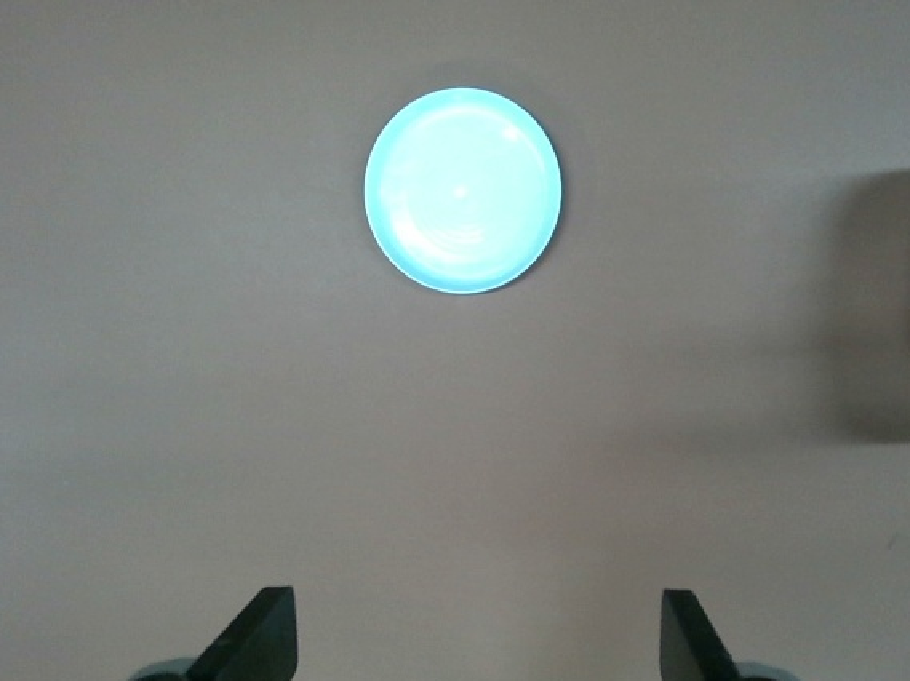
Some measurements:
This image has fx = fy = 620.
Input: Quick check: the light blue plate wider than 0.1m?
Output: Yes.
